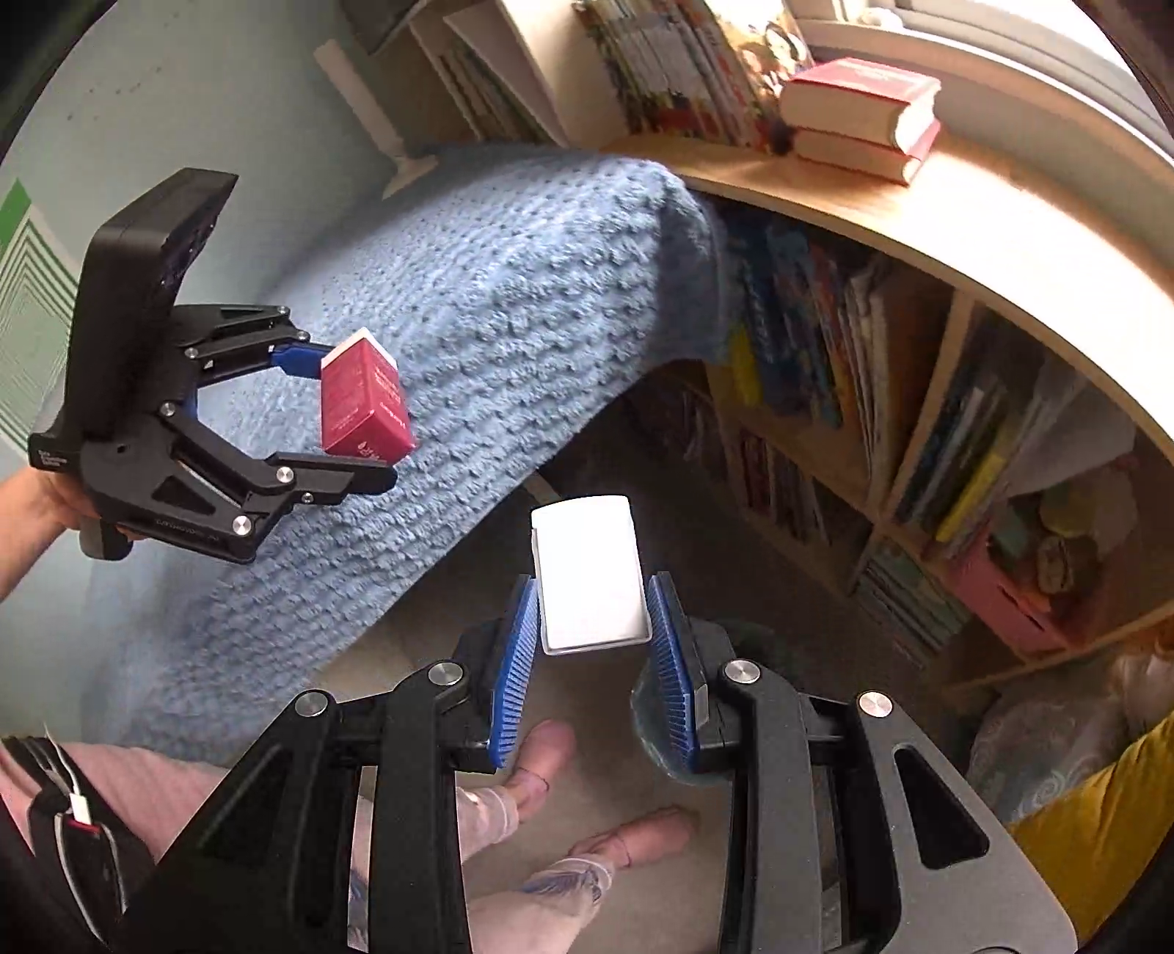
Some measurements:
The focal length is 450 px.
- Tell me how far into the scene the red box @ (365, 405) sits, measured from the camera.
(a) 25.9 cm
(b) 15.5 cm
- b
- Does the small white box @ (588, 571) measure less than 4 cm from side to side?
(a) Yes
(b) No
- a
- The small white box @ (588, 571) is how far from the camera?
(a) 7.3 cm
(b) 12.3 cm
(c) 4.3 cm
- b
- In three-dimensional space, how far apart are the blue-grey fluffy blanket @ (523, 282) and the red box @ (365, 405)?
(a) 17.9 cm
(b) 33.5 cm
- a
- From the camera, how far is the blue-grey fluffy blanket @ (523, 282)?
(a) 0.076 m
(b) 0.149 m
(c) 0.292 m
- c
